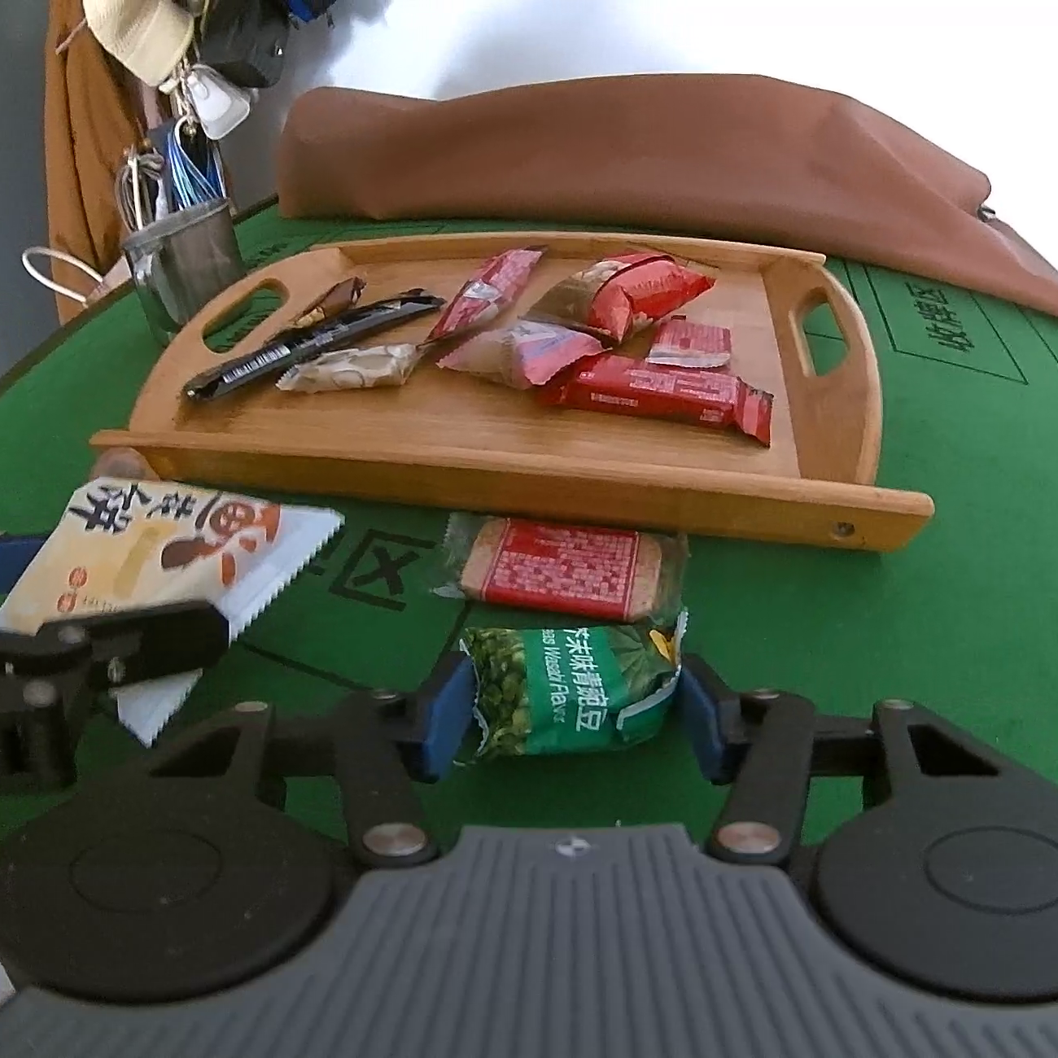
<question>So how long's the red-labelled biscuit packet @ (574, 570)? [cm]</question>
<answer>Approximately 8.1 cm.</answer>
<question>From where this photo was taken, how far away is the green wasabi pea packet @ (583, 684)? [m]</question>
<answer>About 0.131 m.</answer>
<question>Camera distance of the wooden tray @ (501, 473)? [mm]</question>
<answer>I'd say 203 mm.</answer>
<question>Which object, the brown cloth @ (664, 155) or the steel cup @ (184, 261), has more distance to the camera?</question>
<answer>Farther: the brown cloth</answer>
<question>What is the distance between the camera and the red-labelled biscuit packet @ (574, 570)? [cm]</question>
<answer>19.7 cm or so.</answer>
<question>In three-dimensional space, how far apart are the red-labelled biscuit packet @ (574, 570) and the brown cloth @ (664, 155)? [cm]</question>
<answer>roughly 44.7 cm</answer>
